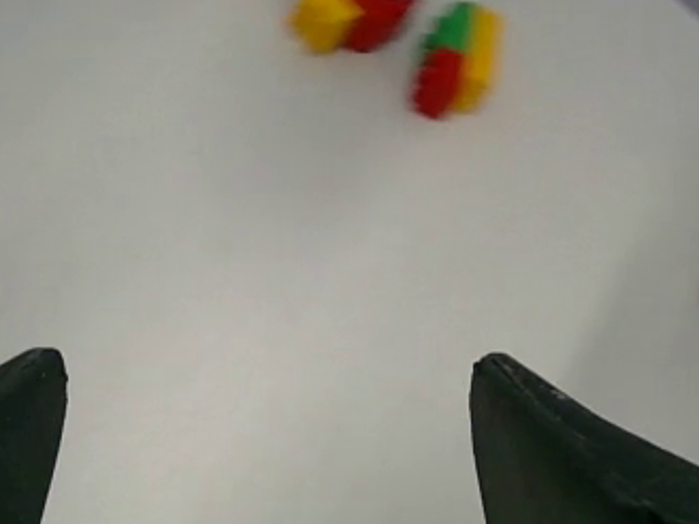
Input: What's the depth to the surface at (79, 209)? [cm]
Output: About 40.6 cm
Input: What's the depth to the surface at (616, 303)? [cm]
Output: About 51.9 cm
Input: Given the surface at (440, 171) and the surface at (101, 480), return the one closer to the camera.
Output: The surface at (101, 480)
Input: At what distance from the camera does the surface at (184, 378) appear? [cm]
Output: About 39.0 cm
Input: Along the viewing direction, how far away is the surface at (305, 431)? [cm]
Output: About 40.3 cm
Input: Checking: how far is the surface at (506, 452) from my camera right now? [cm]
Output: About 12.4 cm
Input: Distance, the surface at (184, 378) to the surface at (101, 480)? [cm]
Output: About 6.1 cm
